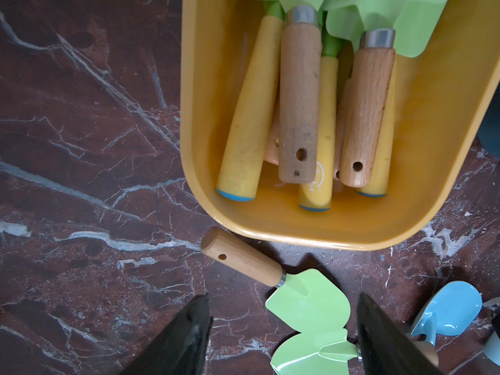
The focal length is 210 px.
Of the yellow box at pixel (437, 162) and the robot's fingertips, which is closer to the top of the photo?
The yellow box at pixel (437, 162)
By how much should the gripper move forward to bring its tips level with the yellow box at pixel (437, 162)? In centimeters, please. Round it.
7 cm
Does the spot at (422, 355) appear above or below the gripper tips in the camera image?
Below
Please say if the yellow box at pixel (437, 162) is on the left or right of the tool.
Right
